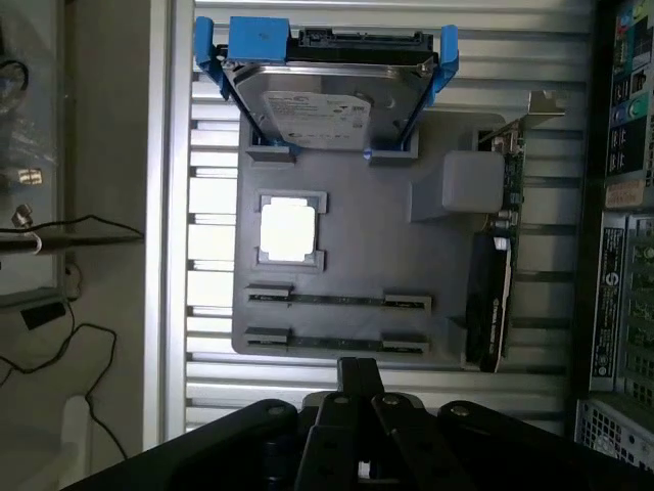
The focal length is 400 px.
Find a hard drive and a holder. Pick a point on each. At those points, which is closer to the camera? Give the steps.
Hard drive: pixel (322, 102), depth: about 21.9 cm
Holder: pixel (358, 257), depth: about 32.9 cm
Compare the depths: 21.9 < 32.9
Answer: hard drive
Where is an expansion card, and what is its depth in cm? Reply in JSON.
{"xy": [491, 297], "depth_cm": 25.6}
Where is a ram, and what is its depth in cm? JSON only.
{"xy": [337, 341], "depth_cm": 33.2}
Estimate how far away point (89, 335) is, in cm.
123.3
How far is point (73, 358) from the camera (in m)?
1.237
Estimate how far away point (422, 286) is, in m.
0.327
